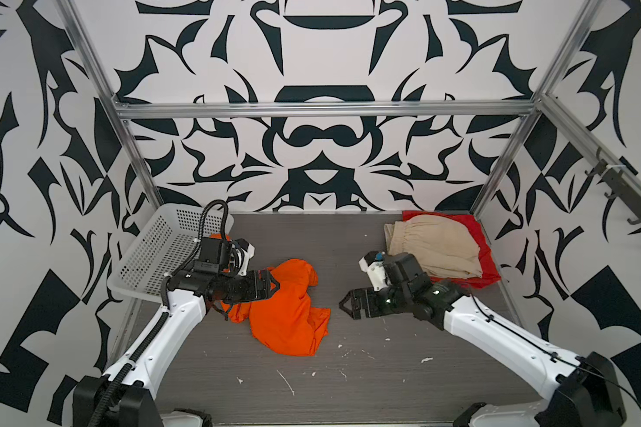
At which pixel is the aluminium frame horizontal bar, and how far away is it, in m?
(439, 104), 0.974 m
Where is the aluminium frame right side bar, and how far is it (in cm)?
(592, 145), 76.0 cm
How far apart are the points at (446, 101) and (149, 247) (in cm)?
101.6
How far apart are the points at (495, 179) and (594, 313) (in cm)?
53.7
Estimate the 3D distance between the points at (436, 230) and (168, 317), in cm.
87.6
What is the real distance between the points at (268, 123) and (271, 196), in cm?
29.1
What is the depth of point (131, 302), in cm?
105.7
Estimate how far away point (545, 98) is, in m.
0.905
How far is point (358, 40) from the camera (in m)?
0.832
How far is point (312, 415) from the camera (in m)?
0.802
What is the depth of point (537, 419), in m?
0.483
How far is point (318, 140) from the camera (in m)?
1.058
